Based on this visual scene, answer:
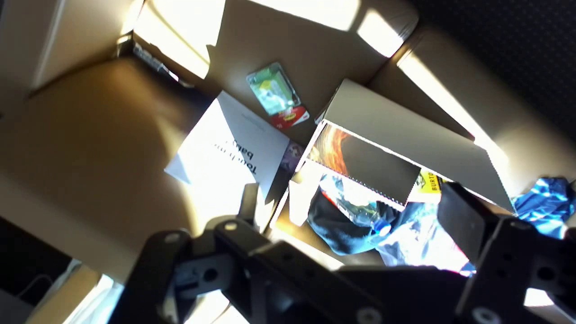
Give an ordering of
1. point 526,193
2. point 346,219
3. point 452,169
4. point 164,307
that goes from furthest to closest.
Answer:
point 526,193
point 346,219
point 452,169
point 164,307

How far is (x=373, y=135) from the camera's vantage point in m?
0.624

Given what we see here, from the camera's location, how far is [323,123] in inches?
25.41

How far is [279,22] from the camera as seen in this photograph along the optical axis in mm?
789

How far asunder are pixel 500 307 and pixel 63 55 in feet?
2.776

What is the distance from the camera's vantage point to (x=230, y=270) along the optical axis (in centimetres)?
11.6

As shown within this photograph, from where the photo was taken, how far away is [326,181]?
2.407 ft

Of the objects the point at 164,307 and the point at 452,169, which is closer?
the point at 164,307

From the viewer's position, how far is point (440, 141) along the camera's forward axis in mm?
738

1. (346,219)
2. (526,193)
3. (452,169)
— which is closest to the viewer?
(452,169)

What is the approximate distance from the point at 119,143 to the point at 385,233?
60.3 centimetres

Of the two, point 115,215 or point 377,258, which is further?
point 377,258

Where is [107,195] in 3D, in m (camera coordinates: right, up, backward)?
(-0.364, -0.066, -0.661)

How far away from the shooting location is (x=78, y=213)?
2.069 ft

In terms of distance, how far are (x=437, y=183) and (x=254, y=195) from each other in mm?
616

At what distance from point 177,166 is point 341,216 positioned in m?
0.384

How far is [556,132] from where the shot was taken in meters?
0.835

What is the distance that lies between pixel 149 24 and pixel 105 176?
0.430m

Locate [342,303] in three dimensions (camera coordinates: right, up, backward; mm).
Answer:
(12, -31, -73)

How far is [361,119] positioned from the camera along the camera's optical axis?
2.209 ft

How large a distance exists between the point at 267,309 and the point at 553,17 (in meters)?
1.202

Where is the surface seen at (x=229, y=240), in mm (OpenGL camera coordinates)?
(-20, -25, -108)

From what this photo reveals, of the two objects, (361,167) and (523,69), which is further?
(523,69)
